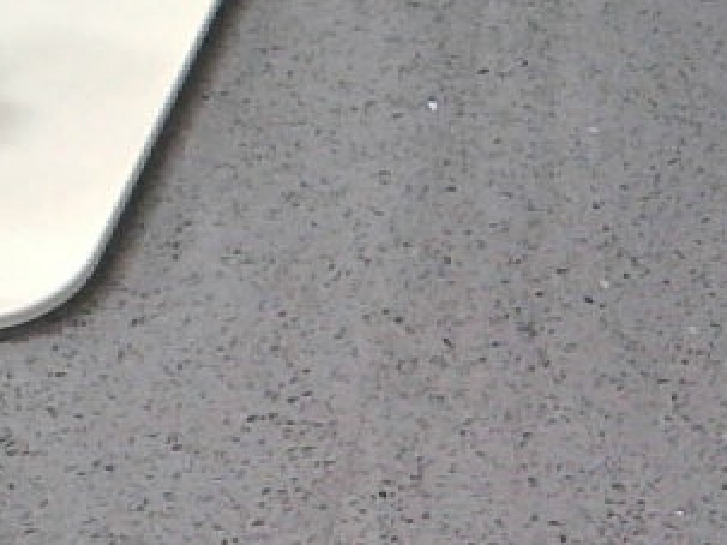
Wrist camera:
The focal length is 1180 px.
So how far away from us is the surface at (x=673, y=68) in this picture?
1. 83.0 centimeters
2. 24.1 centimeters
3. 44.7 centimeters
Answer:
3
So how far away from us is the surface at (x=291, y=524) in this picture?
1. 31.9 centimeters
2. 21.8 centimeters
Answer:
1
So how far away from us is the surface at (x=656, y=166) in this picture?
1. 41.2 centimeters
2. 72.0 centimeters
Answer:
1
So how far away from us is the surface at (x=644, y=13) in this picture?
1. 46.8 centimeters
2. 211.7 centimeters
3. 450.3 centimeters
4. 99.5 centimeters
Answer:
1
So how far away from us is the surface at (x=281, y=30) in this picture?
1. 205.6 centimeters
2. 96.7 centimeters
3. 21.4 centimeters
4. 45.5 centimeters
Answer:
4
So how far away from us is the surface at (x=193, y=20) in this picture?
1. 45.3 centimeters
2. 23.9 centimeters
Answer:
1
